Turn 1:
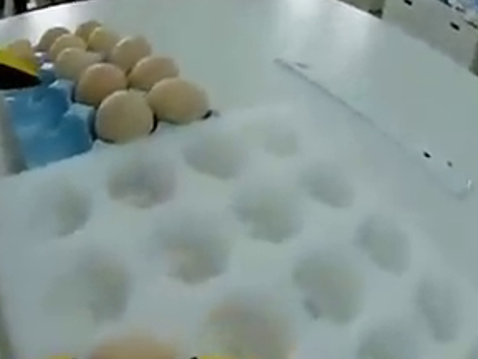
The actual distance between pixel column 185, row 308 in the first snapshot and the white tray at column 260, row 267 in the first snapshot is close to 0.04 meters.
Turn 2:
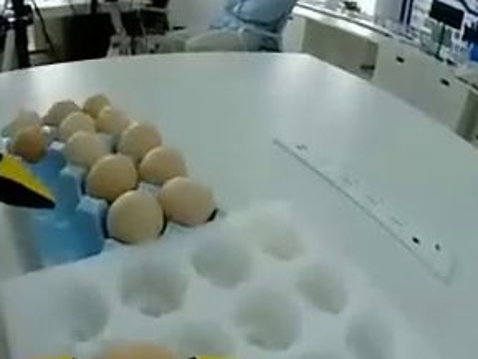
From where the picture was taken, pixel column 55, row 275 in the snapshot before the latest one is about 0.14 meters away.
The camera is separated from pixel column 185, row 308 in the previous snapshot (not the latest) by 0.14 meters.
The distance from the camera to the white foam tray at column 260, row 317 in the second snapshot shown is 0.20 meters.
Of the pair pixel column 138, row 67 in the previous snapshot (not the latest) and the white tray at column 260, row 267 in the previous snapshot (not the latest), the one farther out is pixel column 138, row 67 in the previous snapshot (not the latest).
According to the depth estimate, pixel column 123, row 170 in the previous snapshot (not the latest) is 0.20 meters from the camera.
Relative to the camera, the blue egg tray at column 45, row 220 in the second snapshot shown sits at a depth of 0.23 meters.
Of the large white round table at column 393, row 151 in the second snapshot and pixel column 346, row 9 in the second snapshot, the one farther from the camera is pixel column 346, row 9 in the second snapshot.
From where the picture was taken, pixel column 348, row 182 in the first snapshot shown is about 0.23 meters away.
